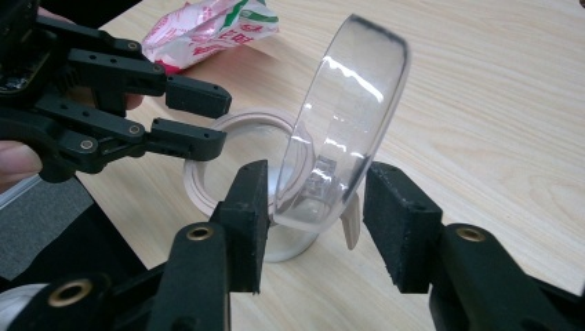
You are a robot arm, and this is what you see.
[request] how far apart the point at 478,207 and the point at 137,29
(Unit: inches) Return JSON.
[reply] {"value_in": 19.3}
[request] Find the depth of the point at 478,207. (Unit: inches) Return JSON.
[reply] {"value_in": 9.2}
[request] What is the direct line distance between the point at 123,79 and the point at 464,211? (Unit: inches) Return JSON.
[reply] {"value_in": 10.1}
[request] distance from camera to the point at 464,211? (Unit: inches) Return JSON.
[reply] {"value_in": 9.2}
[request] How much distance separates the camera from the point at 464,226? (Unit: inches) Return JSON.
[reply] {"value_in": 2.8}
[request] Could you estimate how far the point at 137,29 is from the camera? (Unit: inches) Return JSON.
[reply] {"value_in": 17.4}
